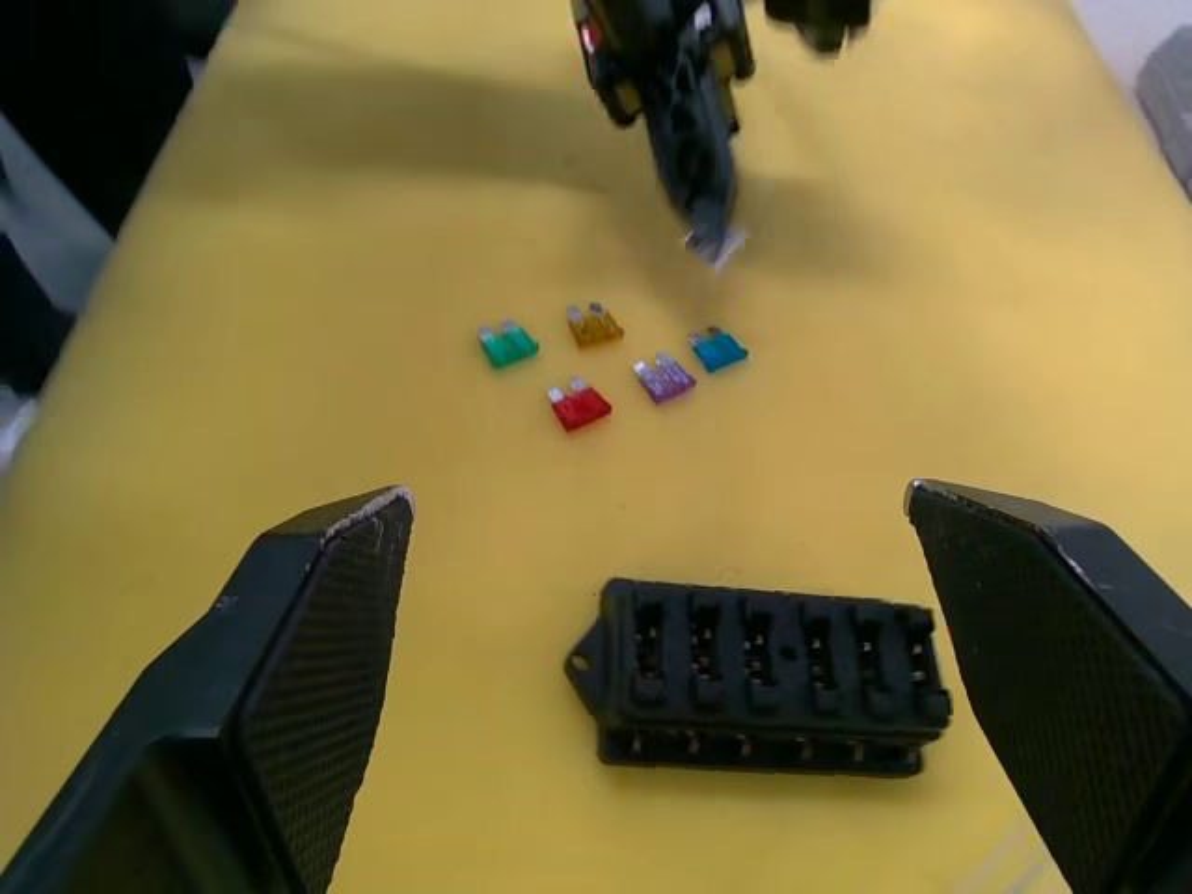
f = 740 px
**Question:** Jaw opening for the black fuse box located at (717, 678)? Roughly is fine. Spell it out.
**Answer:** five centimetres

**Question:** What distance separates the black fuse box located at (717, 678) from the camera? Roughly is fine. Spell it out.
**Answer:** nineteen centimetres

